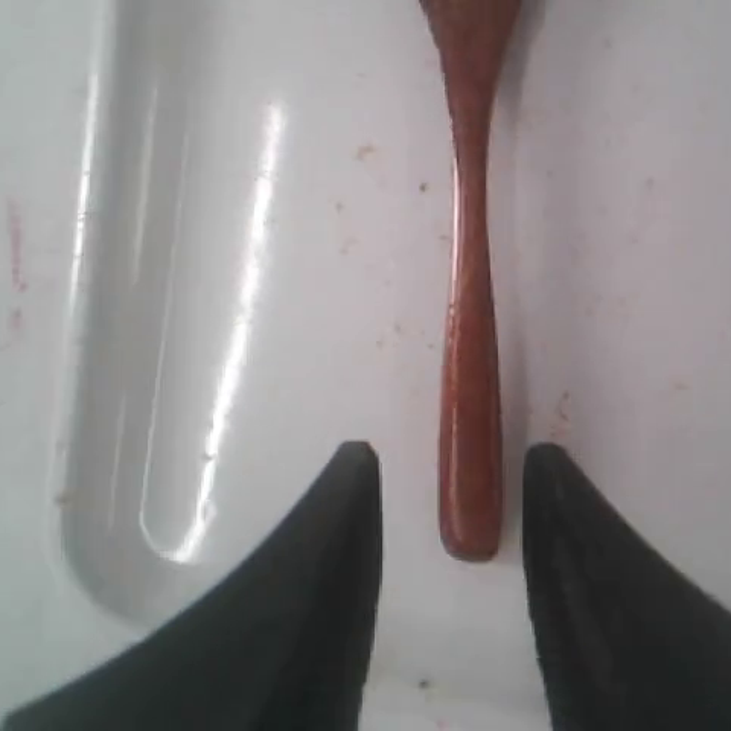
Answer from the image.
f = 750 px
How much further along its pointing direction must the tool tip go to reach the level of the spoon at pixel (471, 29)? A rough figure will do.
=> 7 cm
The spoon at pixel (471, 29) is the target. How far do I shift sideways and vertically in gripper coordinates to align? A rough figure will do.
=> right: 1 cm; up: 8 cm
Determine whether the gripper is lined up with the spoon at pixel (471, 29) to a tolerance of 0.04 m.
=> nope
